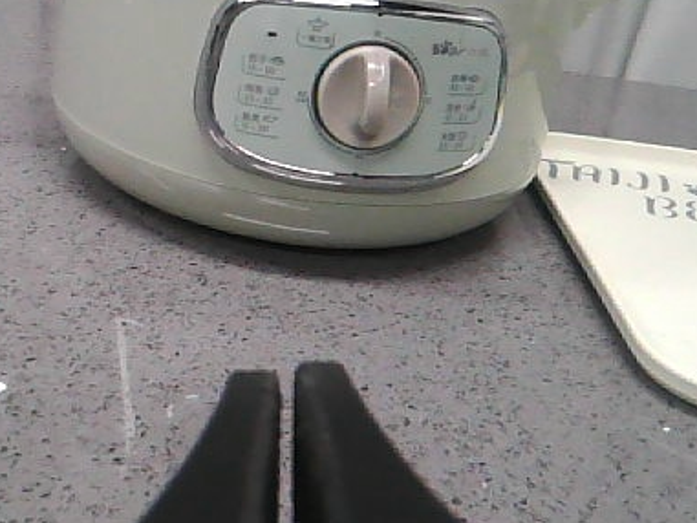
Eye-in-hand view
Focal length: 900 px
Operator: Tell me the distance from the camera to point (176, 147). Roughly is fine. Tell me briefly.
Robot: About 35 cm.
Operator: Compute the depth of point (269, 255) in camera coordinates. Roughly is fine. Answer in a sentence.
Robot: It's roughly 39 cm from the lens.
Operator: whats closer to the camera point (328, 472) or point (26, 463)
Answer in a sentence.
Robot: Point (328, 472) is nearer.
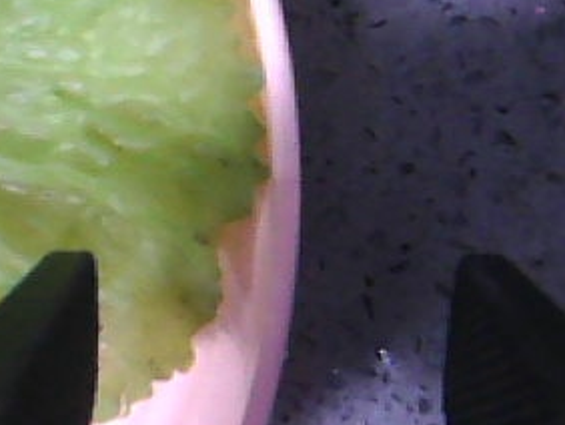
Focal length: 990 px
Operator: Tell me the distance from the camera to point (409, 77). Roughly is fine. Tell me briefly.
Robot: About 14 cm.
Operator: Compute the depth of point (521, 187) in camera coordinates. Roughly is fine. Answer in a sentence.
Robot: It's roughly 13 cm from the lens.
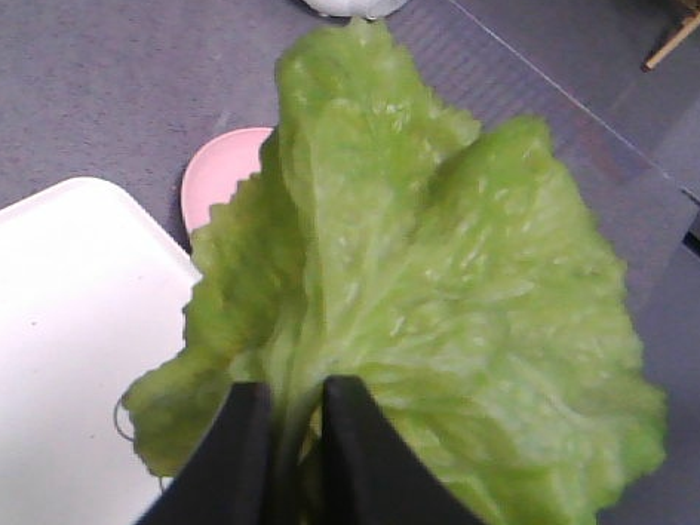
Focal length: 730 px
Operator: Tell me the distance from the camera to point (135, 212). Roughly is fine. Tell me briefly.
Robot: About 54 cm.
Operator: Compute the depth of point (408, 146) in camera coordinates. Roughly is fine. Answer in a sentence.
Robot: It's roughly 16 cm from the lens.
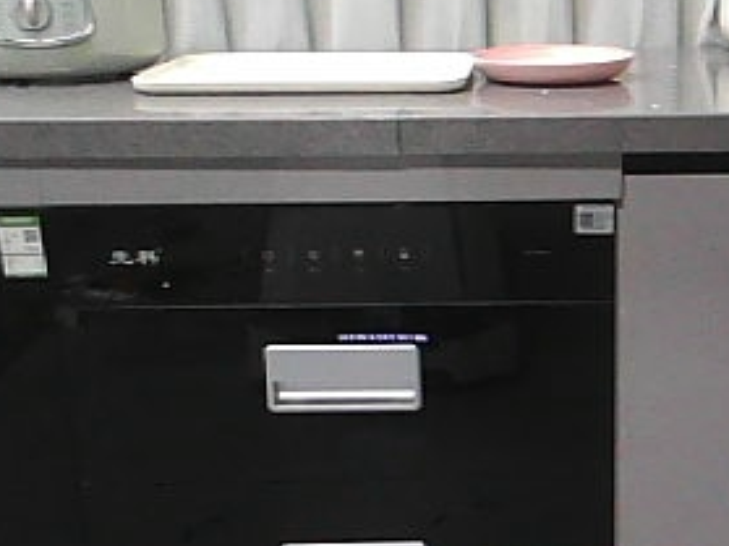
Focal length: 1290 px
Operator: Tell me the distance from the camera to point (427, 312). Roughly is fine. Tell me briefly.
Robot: About 138 cm.
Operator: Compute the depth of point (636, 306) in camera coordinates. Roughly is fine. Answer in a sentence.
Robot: It's roughly 135 cm from the lens.
